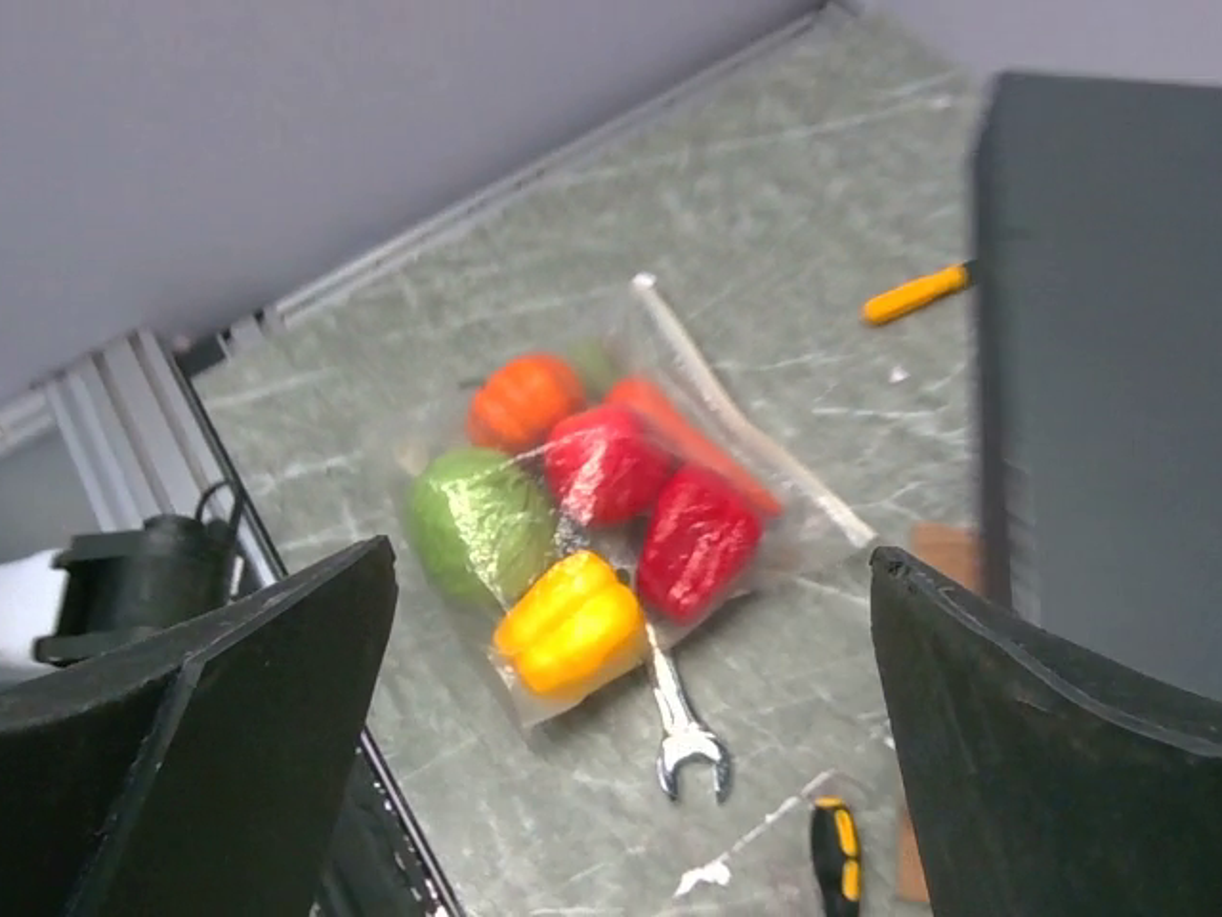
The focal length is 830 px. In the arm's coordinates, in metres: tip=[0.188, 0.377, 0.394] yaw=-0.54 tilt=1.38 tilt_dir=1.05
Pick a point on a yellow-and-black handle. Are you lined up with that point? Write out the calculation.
Yellow-and-black handle: pixel (837, 868)
Where the gripper would land if it went straight down: (705, 803)
Error right in the image ≈ 0.071 m
Error up in the image ≈ -0.035 m
Image right, in the arm's axes = (cos(yaw), sin(yaw)) = (cos(-0.54), sin(-0.54)) = (0.858, -0.514)
Image up, in the arm's axes = (-sin(yaw), cos(yaw)) = (0.514, 0.858)
Move = error right * image right + error up * image up = 0.071 * (0.858, -0.514) + (-0.035) * (0.514, 0.858) = (0.043, -0.067) m
Target = tip + move = (0.188, 0.377) + (0.043, -0.067) = (0.231, 0.310) m
Length of the move = sqrt(0.043^2 + (-0.067)^2) = 0.080 m
Lined up (within 0.02 m)? 0.080 >= 0.02, so no
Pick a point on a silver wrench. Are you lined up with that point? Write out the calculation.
Silver wrench: pixel (692, 740)
Where the gripper would land if it went straight down: (705, 803)
Error right in the image ≈ -0.007 m
Error up in the image ≈ 0.034 m
Image right, in the arm's axes = (cos(yaw), sin(yaw)) = (cos(-0.54), sin(-0.54)) = (0.858, -0.514)
Image up, in the arm's axes = (-sin(yaw), cos(yaw)) = (0.514, 0.858)
Move = error right * image right + error up * image up = -0.007 * (0.858, -0.514) + 0.034 * (0.514, 0.858) = (0.011, 0.033) m
Target = tip + move = (0.188, 0.377) + (0.011, 0.033) = (0.199, 0.410) m
Length of the move = sqrt(0.011^2 + 0.033^2) = 0.035 m
Lined up (within 0.02 m)? 0.035 >= 0.02, so no
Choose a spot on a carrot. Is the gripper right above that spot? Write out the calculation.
Carrot: pixel (634, 392)
Where the gripper would land if it went straight down: (705, 803)
Error right in the image ≈ -0.041 m
Error up in the image ≈ 0.259 m
Image right, in the arm's axes = (cos(yaw), sin(yaw)) = (cos(-0.54), sin(-0.54)) = (0.858, -0.514)
Image up, in the arm's axes = (-sin(yaw), cos(yaw)) = (0.514, 0.858)
Move = error right * image right + error up * image up = -0.041 * (0.858, -0.514) + 0.259 * (0.514, 0.858) = (0.098, 0.243) m
Target = tip + move = (0.188, 0.377) + (0.098, 0.243) = (0.286, 0.620) m
Length of the move = sqrt(0.098^2 + 0.243^2) = 0.262 m
Lined up (within 0.02 m)? 0.262 >= 0.02, so no
